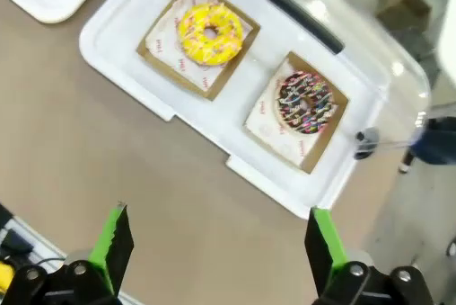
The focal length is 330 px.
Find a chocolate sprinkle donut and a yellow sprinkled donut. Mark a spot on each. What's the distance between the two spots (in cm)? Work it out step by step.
Chocolate sprinkle donut: pixel (305, 105), depth ≈ 47.4 cm
Yellow sprinkled donut: pixel (204, 50), depth ≈ 44.5 cm
Gap in the image plane ≈ 17.0 cm
Depth gap = 47.4 − 44.5 = 2.9 cm
Distance = √(gap in the image plane² + depth gap²) = √(17.0² + 2.9²) = 17.2 cm
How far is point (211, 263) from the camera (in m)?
0.458
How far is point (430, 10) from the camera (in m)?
1.479
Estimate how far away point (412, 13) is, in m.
1.487
